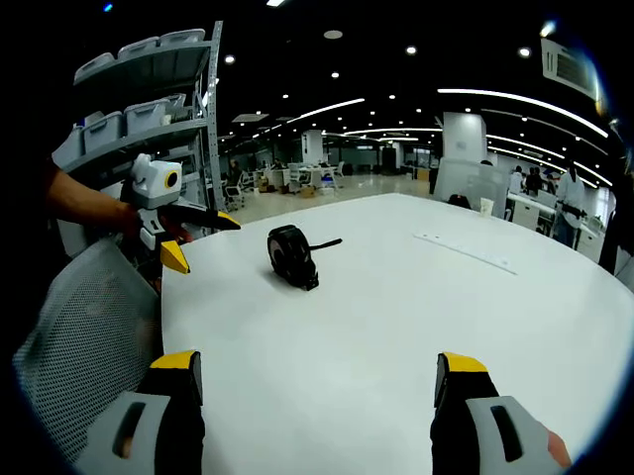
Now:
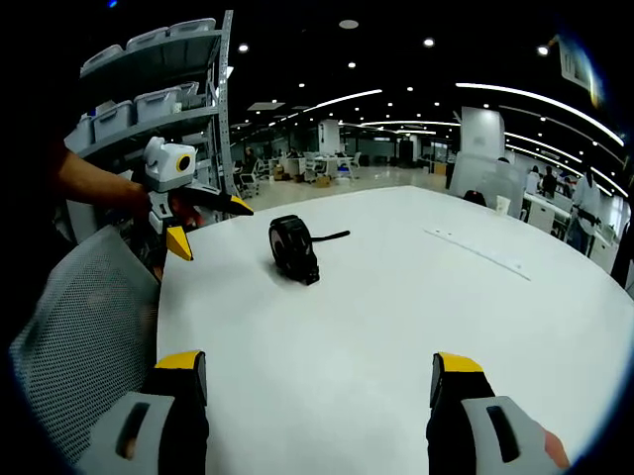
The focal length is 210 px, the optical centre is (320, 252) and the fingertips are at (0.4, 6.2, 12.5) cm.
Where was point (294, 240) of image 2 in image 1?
[294, 248]
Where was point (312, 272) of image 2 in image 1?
[312, 278]
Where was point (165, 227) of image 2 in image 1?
[159, 241]
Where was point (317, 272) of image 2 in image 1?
[316, 278]
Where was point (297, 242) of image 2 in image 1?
[297, 250]
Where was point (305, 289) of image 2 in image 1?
[305, 295]
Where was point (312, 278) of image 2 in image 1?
[312, 284]
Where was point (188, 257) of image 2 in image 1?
[185, 270]
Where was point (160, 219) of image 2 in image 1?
[153, 234]
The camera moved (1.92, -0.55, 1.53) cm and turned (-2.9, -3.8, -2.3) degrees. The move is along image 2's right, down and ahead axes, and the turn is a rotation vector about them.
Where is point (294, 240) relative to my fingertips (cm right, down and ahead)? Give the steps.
In image 1: (294, 248)
Lens distortion: small
Corrected for the turn = (294, 248) rotated by (2.9, 3.8, 2.3) degrees = (308, 237)
Shift in x = 308 - 294 = 14 px
Pixels from centre = 308 - 320 = -12 px
Depth = (focal length × move right - pixels from centre × move ahead) / shift = (210 × 1.92 - (-12) × 1.53) / 14 = (403.2 - (-18.36)) / 14 = 421.56 / 14 = 30.1 cm
Right of the camera = (x - centre x) × depth / focal length = (294 - 320) × 30.1 / 210 = -3.7 cm
Down from the camera = (y - centre y) × depth / focal length = (240 - 252) × 30.1 / 210 = -1.7 cm
From the fingertips = (right, down, depth) - fingertips = (-3.7, -1.7, 30.1) - (0.4, 6.2, 12.5) = (-4.1, -7.9, 17.6) cm
Between the fingers? no
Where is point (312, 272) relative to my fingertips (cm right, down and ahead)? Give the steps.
In image 1: (312, 278)
Lens distortion: small
Corrected for the turn = (312, 278) rotated by (2.9, 3.8, 2.3) degrees = (325, 267)
Shift in x = 325 - 312 = 13 px
Pixels from centre = 325 - 320 = 5 px
Depth = (focal length × move right - pixels from centre × move ahead) / shift = (210 × 1.92 - 5 × 1.53) / 13 = (403.2 - 7.65) / 13 = 395.55 / 13 = 30.4 cm
Right of the camera = (x - centre x) × depth / focal length = (312 - 320) × 30.4 / 210 = -1.2 cm
Down from the camera = (y - centre y) × depth / focal length = (272 - 252) × 30.4 / 210 = 2.9 cm
From the fingertips = (right, down, depth) - fingertips = (-1.2, 2.9, 30.4) - (0.4, 6.2, 12.5) = (-1.6, -3.3, 17.9) cm
Between the fingers? no
